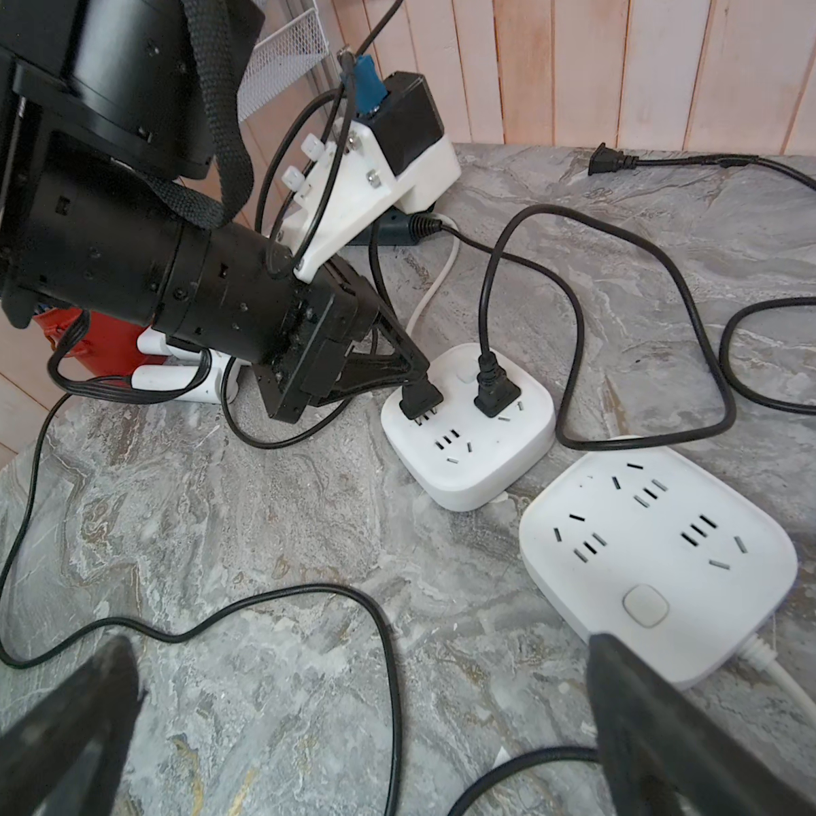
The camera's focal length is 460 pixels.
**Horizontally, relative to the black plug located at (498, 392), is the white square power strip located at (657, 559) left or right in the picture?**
right

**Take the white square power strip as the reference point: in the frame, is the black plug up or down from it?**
up

